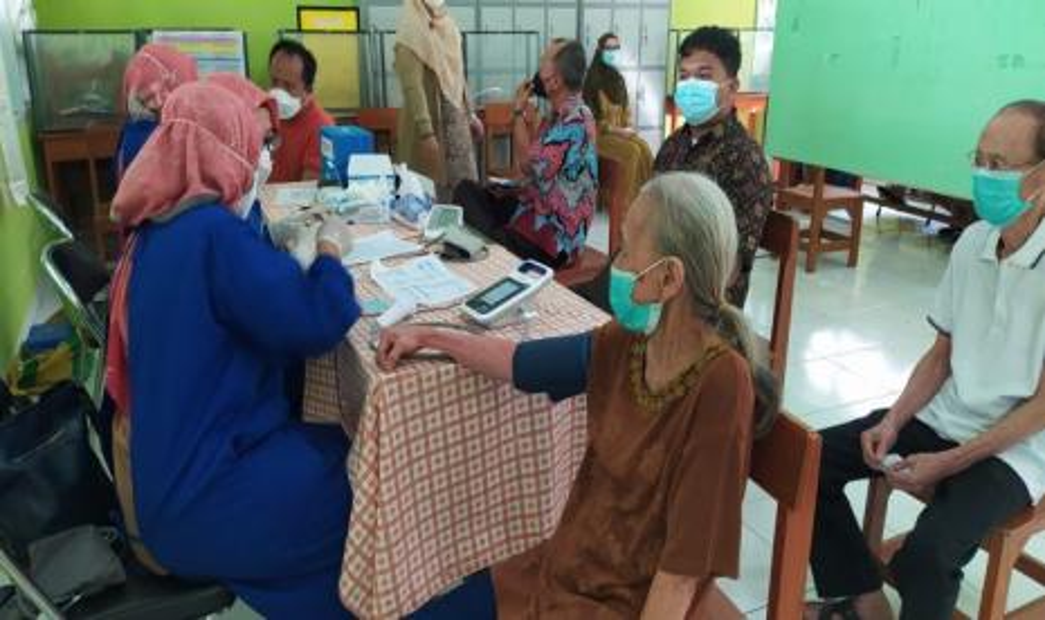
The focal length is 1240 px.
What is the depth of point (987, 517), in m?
1.99
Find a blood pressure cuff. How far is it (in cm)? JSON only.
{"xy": [553, 365], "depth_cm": 182.0}
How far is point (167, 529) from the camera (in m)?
1.83
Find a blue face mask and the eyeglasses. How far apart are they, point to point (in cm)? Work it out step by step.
Blue face mask: pixel (628, 304), depth: about 169.8 cm
Eyeglasses: pixel (996, 162), depth: about 210.7 cm
Offset in the image plane: about 70.5 cm
Depth offset = 210.7 - 169.8 = 40.9 cm
Straight-line distance = sqrt(offset in the image plane^2 + depth offset^2) = sqrt(70.5^2 + 40.9^2) = 81.5 cm
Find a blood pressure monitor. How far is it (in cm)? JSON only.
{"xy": [506, 293], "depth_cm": 211.0}
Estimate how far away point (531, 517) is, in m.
2.11
